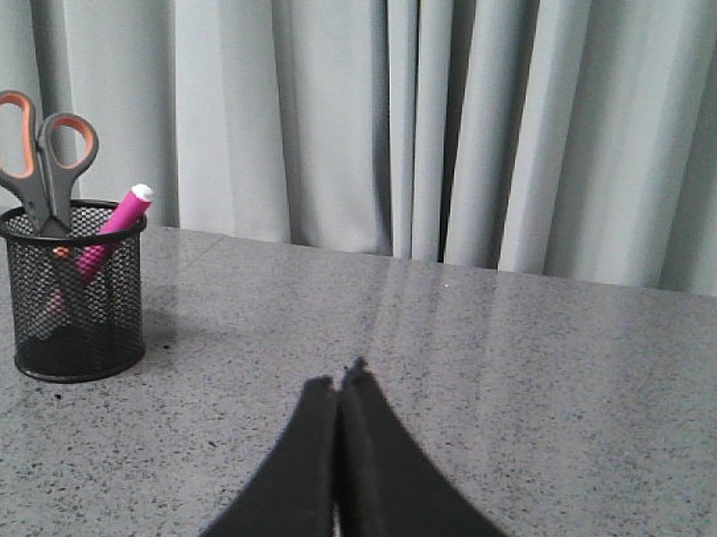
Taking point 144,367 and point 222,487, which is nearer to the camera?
point 222,487

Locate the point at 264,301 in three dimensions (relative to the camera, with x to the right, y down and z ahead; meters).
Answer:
(-0.081, 0.028, 0.557)

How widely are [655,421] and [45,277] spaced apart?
390 millimetres

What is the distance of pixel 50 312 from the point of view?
391 mm

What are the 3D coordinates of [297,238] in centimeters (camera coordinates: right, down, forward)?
(-7.1, -3.6, 75.3)

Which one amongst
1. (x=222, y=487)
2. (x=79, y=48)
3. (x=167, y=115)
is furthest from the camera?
(x=167, y=115)

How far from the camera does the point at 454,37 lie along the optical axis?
2.149 ft

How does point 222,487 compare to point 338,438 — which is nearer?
point 338,438

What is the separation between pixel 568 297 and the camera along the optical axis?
626 millimetres

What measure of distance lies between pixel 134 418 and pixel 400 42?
44.4 centimetres

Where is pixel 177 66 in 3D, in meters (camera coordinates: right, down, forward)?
(-0.192, -0.214, 0.677)

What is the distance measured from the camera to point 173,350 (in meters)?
0.460

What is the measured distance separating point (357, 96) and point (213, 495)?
47.6cm

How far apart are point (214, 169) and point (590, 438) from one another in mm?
477

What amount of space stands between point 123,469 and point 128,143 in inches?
18.65

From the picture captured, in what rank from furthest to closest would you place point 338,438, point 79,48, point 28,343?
point 79,48
point 28,343
point 338,438

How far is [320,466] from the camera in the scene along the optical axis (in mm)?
83

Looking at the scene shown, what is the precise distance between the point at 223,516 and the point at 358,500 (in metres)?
0.016

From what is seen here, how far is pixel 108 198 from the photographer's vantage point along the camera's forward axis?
738 millimetres

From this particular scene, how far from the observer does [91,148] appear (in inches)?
18.33

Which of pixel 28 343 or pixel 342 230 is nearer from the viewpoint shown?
pixel 28 343

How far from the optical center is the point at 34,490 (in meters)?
0.315

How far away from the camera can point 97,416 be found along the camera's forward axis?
0.377 meters
